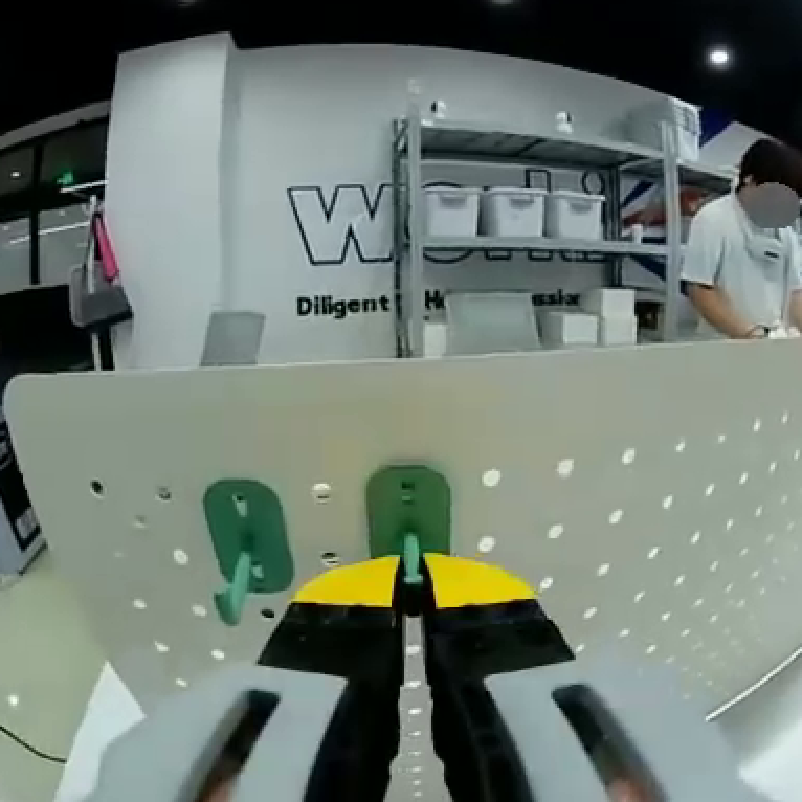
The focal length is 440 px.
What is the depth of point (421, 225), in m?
1.98
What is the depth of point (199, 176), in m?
2.03
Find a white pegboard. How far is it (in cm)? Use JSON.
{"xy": [664, 465], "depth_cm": 14.2}
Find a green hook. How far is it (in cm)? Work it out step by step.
Location: (409, 520)
Endpoints: (369, 525), (449, 525)
Apparent span = 449 - 369 = 80 px
Real span ≈ 2.4 cm
Depth = focal length · real span / apparent span = 440 · 2.4 / 80 = 13.2 cm
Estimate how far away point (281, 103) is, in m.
2.27
